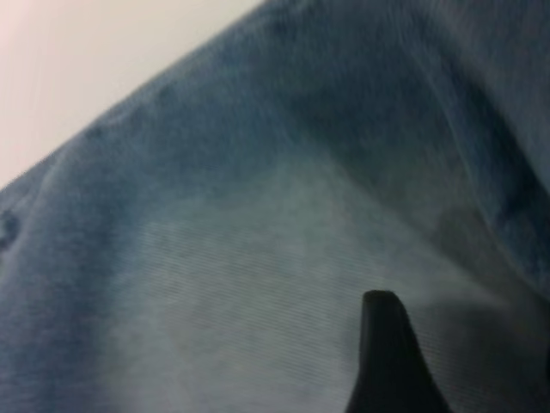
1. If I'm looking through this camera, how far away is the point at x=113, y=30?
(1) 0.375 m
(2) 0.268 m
(2)
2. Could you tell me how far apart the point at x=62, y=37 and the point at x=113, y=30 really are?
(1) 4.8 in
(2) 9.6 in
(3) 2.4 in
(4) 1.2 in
(4)
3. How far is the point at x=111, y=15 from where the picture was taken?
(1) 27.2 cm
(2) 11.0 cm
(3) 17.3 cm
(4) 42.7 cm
(1)
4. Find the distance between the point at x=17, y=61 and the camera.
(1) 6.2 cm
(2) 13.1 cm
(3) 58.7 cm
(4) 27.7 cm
(4)
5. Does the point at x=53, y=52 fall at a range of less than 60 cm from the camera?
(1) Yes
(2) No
(1)
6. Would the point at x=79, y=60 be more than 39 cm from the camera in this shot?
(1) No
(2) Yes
(1)
